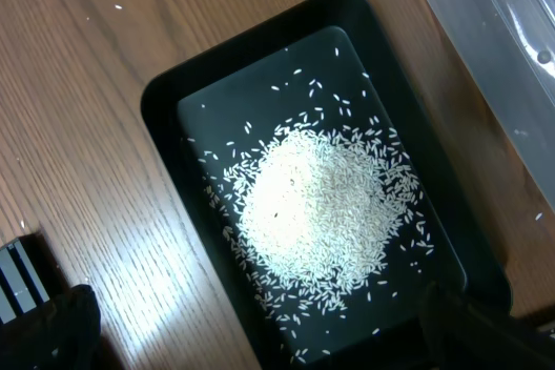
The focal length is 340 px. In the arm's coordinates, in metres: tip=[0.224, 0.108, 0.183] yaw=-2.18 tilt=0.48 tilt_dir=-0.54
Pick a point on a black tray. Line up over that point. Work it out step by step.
Black tray: pixel (210, 95)
Where the gripper would land: (263, 226)
Error right in the image ≈ -0.045 m
Error up in the image ≈ 0.110 m
Image right, in the arm's axes = (cos(yaw), sin(yaw)) = (cos(-2.18), sin(-2.18)) = (-0.572, -0.820)
Image up, in the arm's axes = (-sin(yaw), cos(yaw)) = (0.820, -0.572)
Move = error right × image right + error up × image up = -0.045 × (-0.572, -0.820) + 0.110 × (0.820, -0.572) = (0.116, -0.026) m
Target = tip + move = (0.224, 0.108) + (0.116, -0.026) = (0.340, 0.082) m
Length of the move = √(0.116² + (-0.026)²) = 0.119 m
Lined up already (within 0.02 m)? 0.119 ≥ 0.02, so no
